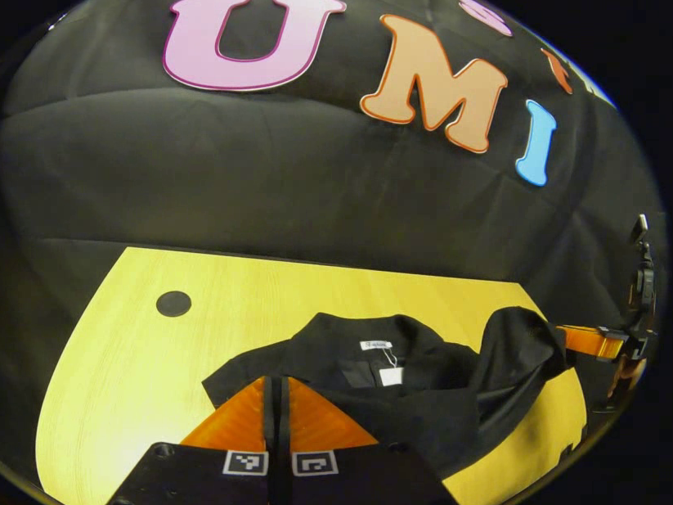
Which object lies further away from the lens, the point at [242, 149] or the point at [373, 378]?
point at [242, 149]
How far apart, point to point, are the point at [346, 244] and the point at [247, 283], in inches? Number only.
9.0
What is the distance between the camera and the point at [409, 362], in inches? Number only.
12.0
Distance of the point at [166, 287] from the lens, in inches? Number only.
12.4
How far apart, point to point, are the point at [242, 149] and the point at [311, 106], in inches? Number only.
5.5
How far from the camera would you say the point at [311, 106] is, in inches? Number only.
14.1
